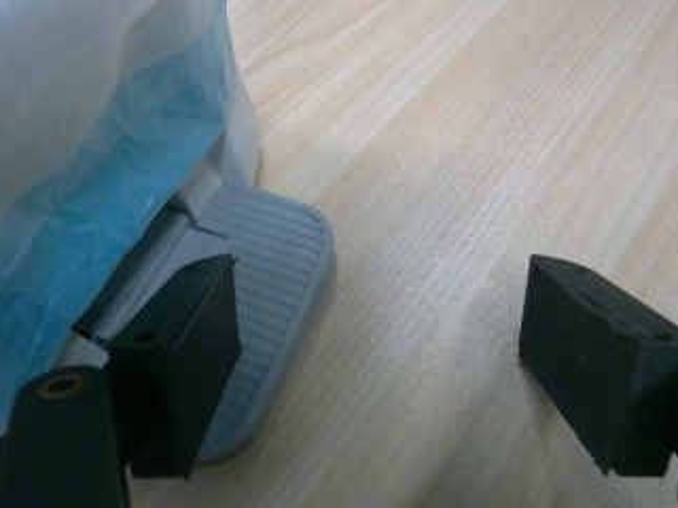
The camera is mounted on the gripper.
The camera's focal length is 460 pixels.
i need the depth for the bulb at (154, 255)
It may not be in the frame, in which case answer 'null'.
null
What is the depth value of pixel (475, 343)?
It's roughly 0.112 metres from the lens.
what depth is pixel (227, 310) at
Its depth is about 0.088 metres.
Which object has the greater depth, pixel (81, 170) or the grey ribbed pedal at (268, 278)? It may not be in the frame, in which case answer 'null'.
The grey ribbed pedal at (268, 278) lies farther out.
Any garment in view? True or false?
false
